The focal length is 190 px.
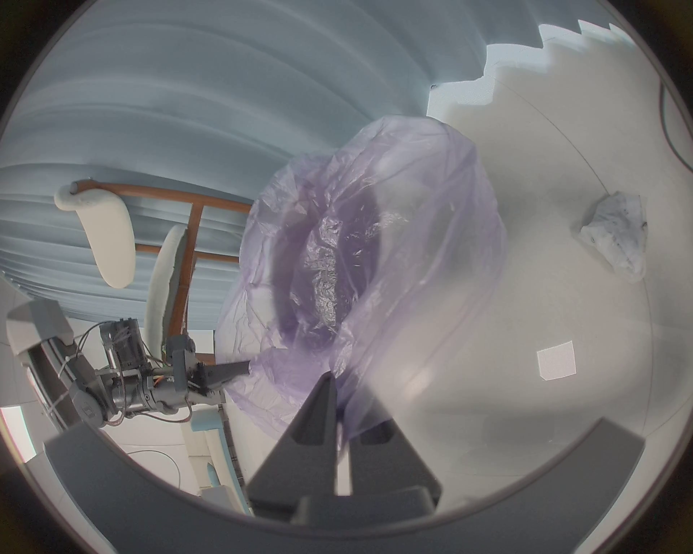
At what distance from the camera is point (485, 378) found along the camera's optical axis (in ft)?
0.736

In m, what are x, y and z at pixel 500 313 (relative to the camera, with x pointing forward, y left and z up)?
(0.226, -0.230, -0.055)

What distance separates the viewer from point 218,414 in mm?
2050

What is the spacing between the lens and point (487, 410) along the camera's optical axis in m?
0.208

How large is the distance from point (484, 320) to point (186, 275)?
0.660 metres

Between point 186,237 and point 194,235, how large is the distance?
2.7cm

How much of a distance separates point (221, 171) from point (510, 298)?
0.637 meters

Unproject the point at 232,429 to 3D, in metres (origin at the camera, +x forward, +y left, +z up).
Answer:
(1.932, 1.613, -2.177)

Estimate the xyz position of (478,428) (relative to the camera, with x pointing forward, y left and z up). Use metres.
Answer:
(0.209, -0.216, -0.246)

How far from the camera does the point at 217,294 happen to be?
111.7 cm

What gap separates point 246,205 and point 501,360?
635mm

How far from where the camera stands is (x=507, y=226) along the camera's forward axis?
22.6 centimetres

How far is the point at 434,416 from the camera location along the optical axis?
0.273 m

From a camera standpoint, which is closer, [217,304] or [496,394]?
[496,394]

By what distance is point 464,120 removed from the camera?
26.7cm

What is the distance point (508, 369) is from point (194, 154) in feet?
2.426

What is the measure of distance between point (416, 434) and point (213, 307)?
1688 mm

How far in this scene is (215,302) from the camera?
1259mm

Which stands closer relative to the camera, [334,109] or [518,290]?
[518,290]

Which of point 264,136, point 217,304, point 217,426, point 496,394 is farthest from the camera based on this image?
point 217,426

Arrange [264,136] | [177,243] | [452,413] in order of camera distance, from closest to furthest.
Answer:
1. [452,413]
2. [177,243]
3. [264,136]

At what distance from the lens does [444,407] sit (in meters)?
0.263
